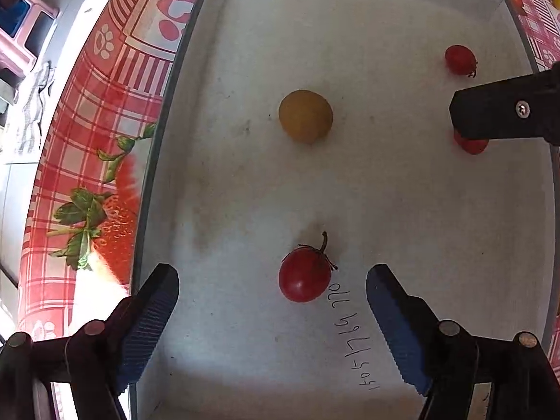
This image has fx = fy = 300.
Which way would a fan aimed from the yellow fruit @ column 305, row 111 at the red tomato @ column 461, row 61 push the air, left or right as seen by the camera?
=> Right
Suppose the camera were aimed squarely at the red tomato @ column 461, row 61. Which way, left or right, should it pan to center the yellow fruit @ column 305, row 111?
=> Left
